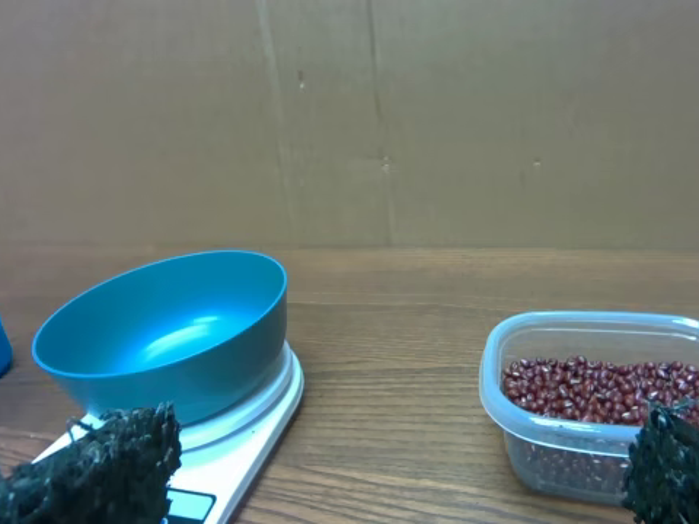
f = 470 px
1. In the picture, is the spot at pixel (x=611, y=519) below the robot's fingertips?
yes
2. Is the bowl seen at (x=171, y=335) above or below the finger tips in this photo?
above
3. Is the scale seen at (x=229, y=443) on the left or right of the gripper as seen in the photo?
left
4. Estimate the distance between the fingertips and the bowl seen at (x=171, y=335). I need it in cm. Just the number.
36.5
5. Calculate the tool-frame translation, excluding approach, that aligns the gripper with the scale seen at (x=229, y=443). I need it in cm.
12.2 to the left, 17.0 down
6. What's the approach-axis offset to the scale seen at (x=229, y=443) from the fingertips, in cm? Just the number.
16.2
